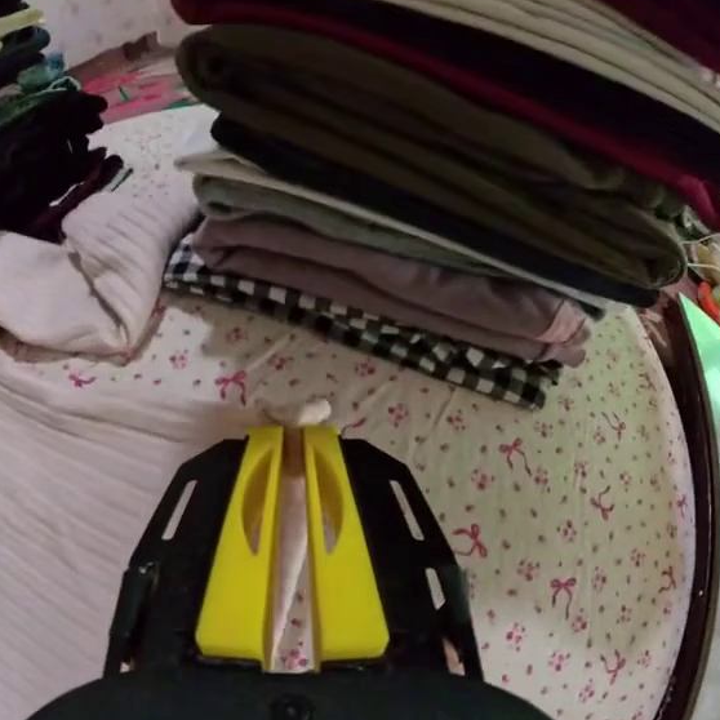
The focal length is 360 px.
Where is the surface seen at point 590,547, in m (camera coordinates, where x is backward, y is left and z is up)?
(-0.247, -0.201, -0.141)

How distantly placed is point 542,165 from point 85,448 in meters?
0.35

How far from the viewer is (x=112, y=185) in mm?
429

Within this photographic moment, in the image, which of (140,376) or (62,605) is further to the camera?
(140,376)

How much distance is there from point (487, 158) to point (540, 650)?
12.50 inches

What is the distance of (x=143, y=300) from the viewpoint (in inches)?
10.66

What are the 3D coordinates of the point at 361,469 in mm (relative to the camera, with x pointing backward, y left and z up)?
(-97, -1, -30)

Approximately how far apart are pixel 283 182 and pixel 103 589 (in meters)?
0.29

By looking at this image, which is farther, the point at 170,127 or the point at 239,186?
the point at 170,127

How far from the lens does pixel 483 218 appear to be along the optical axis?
0.21 m

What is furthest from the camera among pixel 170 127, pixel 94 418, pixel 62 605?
pixel 170 127

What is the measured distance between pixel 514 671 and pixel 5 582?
37.8 cm

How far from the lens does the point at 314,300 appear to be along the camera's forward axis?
0.974ft

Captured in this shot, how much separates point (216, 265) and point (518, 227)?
0.23 m

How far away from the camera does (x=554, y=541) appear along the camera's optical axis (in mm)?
245

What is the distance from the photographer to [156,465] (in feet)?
0.72

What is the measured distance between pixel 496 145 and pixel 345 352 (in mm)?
194

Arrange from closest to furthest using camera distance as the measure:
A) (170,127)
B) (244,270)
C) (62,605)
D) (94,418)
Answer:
(62,605) → (94,418) → (244,270) → (170,127)

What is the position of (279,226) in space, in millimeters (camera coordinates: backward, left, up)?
(-254, 55, 99)

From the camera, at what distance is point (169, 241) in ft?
0.99

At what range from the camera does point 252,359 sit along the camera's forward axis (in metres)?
0.29

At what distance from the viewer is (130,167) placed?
0.47m

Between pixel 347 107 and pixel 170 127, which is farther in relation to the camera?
pixel 170 127
